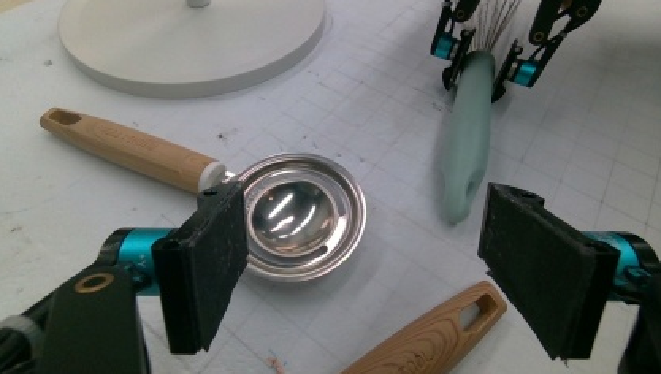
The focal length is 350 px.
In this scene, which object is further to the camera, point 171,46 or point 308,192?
point 171,46

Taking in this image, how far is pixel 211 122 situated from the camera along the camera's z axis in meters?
0.222

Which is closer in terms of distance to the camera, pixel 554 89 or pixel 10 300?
pixel 10 300

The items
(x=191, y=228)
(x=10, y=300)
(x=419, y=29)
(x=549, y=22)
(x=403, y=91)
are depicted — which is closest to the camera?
(x=191, y=228)

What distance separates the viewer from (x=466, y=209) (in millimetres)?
180

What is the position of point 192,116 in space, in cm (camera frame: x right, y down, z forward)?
(-9.0, -4.6, 22.4)

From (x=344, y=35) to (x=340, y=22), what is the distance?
0.019 meters

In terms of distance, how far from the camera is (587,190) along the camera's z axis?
0.202 m

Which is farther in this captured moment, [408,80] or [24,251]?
[408,80]

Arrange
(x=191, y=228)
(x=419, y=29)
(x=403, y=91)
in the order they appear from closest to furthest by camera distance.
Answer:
(x=191, y=228)
(x=403, y=91)
(x=419, y=29)

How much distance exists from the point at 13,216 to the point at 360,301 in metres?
0.186

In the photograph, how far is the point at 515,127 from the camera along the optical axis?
23.0 centimetres

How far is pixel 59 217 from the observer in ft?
0.589

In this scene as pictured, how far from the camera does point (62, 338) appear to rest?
51 mm

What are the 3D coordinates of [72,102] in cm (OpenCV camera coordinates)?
(-17.3, -5.7, 22.8)

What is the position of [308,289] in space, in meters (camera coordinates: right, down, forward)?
(-0.011, 0.049, 0.163)

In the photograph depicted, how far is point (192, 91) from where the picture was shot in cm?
23.0

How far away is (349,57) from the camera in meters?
0.266

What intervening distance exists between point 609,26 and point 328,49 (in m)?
0.258

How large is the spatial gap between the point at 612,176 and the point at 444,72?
12.3cm

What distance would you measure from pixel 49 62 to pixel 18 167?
100 millimetres

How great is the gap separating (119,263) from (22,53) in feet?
0.933

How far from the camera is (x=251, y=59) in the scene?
243 mm
